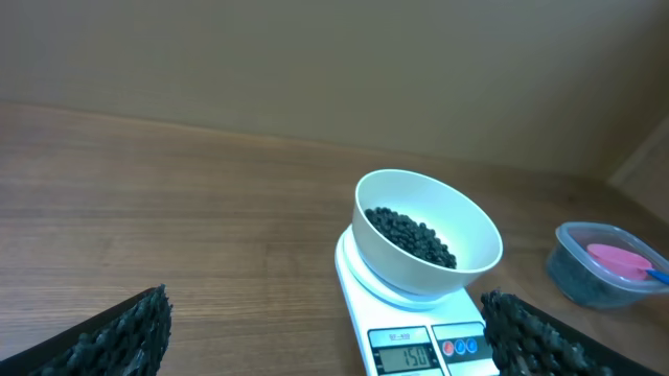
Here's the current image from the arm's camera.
**If the end effector should aim straight at the scale at 419,332, what in-plane move is needed?
(A) left: 84 mm; up: 205 mm
(B) right: 84 mm; up: 205 mm
(C) left: 84 mm; down: 205 mm
(D) right: 84 mm; down: 205 mm**
D

**How far away along the pointing direction is the white bowl at 398,189 from the gripper fingertips?
(A) 324 mm
(B) 959 mm
(C) 668 mm
(D) 465 mm**
A

**How far must I push the gripper forward so the fingertips line up with the scale at 419,332?
(A) 169 mm
(B) 321 mm**
A

**Left/right offset of the white bowl at 398,189 with respect to the end effector?
(A) left: 82 mm
(B) right: 82 mm**
B

